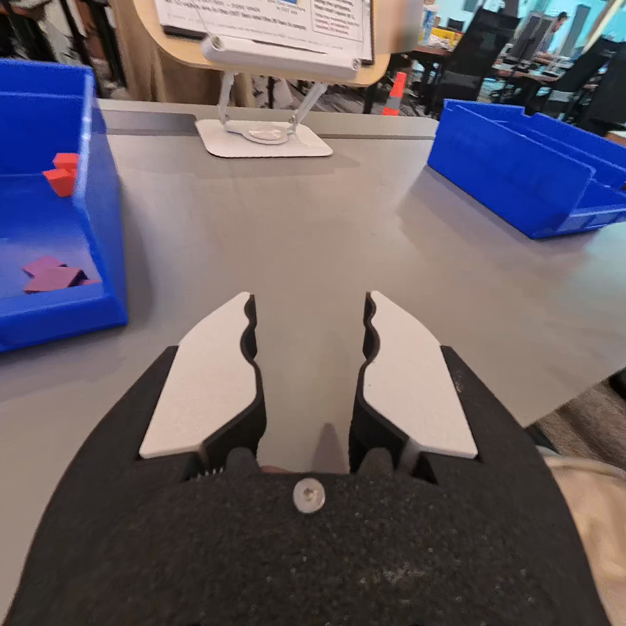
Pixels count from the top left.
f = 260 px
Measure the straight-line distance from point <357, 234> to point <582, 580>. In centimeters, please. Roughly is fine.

33 centimeters

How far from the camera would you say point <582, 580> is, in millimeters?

43 millimeters

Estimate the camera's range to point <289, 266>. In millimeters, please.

276 millimeters

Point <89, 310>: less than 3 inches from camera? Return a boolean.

False

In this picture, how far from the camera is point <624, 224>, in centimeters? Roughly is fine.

48 centimeters

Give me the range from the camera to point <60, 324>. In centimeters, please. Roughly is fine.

16 centimeters

